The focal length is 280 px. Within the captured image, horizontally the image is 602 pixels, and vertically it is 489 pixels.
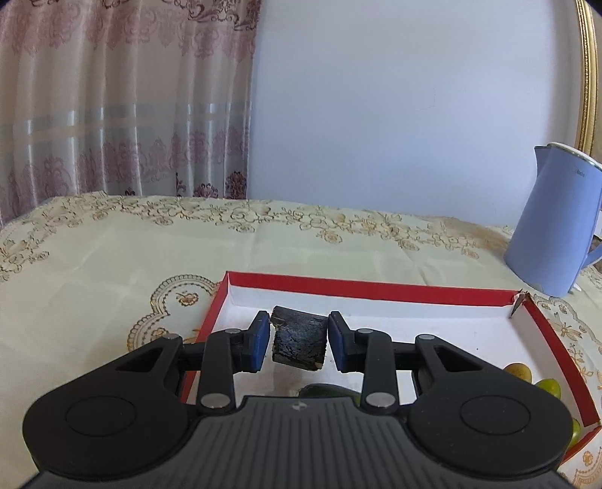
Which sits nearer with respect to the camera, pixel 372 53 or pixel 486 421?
pixel 486 421

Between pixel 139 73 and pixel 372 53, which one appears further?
pixel 372 53

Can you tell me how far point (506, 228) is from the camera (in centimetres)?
56.0

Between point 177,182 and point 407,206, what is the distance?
2.831ft

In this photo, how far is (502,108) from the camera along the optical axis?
2.245ft

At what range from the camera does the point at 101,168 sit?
0.64m

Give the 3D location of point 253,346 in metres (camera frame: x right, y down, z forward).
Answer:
(-0.017, 0.036, 0.101)

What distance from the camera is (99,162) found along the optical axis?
0.62 metres

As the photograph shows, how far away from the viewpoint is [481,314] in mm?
248

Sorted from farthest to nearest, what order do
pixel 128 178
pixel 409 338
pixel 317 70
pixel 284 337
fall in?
1. pixel 317 70
2. pixel 128 178
3. pixel 409 338
4. pixel 284 337

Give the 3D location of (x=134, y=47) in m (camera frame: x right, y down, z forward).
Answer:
(-0.448, -0.550, 0.518)

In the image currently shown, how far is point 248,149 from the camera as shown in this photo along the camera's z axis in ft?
3.77

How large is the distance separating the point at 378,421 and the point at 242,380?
0.14m

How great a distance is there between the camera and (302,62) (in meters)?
0.91

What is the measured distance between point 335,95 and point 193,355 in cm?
105.3

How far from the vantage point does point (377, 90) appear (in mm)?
864

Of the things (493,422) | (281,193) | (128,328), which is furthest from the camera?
(281,193)

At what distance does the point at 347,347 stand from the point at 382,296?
0.15 meters

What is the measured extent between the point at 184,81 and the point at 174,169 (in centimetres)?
31.3

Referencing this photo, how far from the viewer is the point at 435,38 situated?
681 mm

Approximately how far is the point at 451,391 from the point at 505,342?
24.6cm

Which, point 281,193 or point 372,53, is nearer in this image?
point 372,53

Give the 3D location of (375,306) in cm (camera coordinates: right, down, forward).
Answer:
(6.9, 5.0, 24.3)
